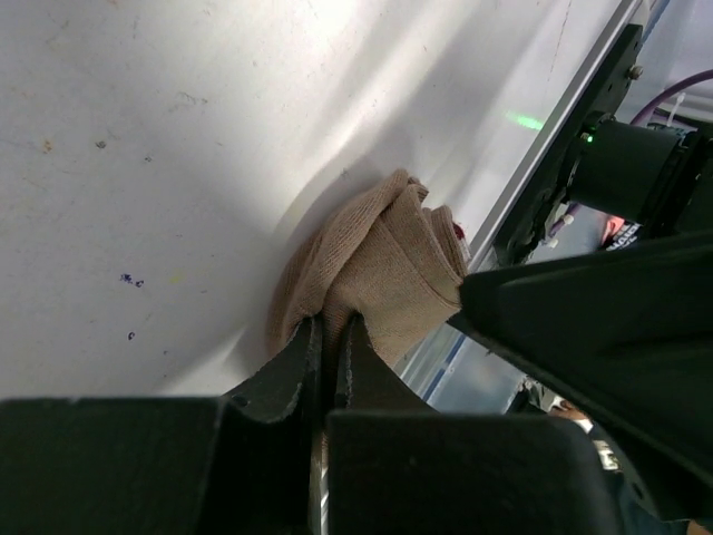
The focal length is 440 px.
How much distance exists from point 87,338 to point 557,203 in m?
0.319

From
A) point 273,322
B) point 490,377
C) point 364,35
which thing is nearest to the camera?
point 364,35

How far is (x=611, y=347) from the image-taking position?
0.099 m

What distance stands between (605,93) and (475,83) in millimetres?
187

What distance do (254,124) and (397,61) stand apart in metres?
0.059

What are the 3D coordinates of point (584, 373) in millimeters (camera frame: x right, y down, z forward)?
(53, 24, 100)

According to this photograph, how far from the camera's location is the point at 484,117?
209mm

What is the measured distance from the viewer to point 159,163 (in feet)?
0.317

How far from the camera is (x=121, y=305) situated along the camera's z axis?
105 millimetres

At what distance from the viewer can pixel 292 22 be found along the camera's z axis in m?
0.106

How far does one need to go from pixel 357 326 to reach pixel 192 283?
4.7 centimetres

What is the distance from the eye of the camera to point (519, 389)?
2.419 ft

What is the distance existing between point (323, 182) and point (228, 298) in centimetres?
4.7

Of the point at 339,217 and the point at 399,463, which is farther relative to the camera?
the point at 339,217

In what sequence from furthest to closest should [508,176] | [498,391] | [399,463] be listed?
[498,391]
[508,176]
[399,463]

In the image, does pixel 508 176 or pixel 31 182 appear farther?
pixel 508 176

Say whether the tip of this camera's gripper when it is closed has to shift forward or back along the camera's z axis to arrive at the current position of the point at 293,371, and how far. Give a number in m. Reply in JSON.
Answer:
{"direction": "back", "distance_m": 0.058}

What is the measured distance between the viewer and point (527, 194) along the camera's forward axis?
0.961ft

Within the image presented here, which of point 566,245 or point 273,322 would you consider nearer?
point 273,322

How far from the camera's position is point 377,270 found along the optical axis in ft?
0.450

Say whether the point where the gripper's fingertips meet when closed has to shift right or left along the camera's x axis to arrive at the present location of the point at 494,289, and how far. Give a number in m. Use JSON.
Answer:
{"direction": "right", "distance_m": 0.040}

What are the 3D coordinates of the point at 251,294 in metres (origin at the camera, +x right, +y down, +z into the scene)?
(-0.033, 0.008, 0.138)

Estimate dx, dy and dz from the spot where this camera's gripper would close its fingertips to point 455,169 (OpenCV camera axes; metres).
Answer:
(0.054, -0.066, 0.060)

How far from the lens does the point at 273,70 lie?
108 millimetres

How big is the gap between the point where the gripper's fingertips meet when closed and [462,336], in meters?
0.205

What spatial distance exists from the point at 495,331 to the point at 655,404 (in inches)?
1.48

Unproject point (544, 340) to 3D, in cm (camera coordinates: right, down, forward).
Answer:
(4.5, 1.6, 10.2)
